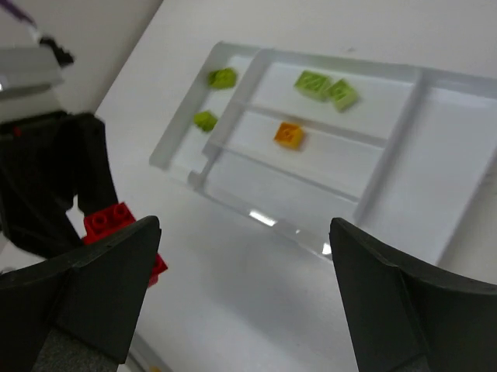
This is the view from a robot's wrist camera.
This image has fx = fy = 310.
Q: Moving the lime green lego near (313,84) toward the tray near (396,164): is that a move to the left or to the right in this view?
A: right
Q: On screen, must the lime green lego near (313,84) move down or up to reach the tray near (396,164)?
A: down
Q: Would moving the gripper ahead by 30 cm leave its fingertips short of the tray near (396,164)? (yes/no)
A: no
